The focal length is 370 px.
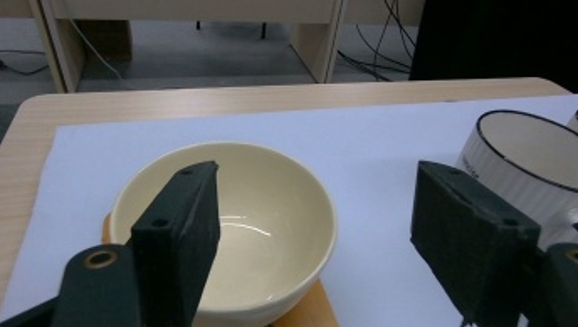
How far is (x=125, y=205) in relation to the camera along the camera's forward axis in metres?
0.20

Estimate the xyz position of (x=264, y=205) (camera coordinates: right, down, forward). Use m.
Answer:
(-0.017, 0.030, 0.257)

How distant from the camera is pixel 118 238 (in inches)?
7.16

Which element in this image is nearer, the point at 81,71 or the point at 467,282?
the point at 467,282

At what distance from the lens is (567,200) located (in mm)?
209

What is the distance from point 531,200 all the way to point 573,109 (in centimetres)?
40.4

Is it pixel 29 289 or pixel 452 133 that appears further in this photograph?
pixel 452 133

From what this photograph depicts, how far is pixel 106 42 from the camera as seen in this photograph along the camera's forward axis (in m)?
1.80

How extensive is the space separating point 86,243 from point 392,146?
293 mm

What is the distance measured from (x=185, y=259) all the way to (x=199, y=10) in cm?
160.4

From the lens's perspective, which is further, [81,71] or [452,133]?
[81,71]

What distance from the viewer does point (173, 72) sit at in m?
1.83

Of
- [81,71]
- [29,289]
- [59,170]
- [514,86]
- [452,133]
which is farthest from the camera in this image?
[81,71]

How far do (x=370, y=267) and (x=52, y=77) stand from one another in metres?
1.86

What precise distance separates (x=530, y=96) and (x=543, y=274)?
24.46 inches

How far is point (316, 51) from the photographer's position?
6.275 feet

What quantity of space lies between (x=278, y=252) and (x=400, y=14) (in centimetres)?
177.2

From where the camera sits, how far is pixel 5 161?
329 millimetres

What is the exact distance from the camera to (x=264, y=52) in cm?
215.5

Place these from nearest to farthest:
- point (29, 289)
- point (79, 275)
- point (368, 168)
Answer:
point (79, 275)
point (29, 289)
point (368, 168)

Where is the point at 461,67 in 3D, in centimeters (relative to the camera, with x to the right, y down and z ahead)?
(73.5, -41.0, 155.3)

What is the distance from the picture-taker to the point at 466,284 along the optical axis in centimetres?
7.7

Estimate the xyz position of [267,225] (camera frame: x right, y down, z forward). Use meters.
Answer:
(-0.015, 0.044, 0.256)
